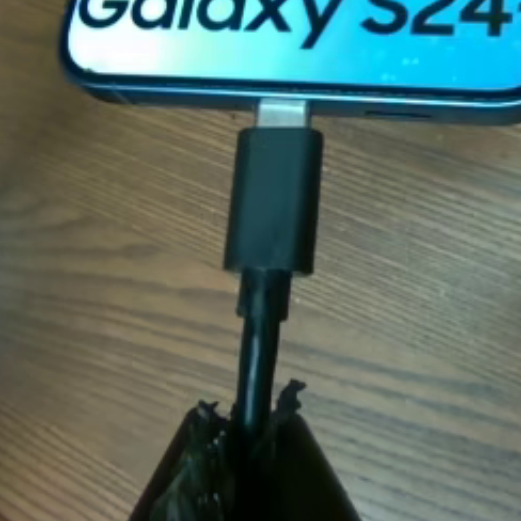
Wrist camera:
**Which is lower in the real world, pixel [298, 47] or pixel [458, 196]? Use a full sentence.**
Of pixel [298, 47] and pixel [458, 196], pixel [458, 196] is lower.

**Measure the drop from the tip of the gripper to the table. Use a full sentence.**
To bring its tips level with the table, the hand must descend 0.228 metres.

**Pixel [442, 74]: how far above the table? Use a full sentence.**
Measured up from the table, pixel [442, 74] is at 0.226 metres.

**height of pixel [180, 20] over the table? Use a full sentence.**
Pixel [180, 20] is 0.230 metres above the table.

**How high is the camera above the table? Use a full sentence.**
The lens's height over the table is 0.317 metres.

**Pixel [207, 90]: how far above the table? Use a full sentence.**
Measured up from the table, pixel [207, 90] is at 0.231 metres.

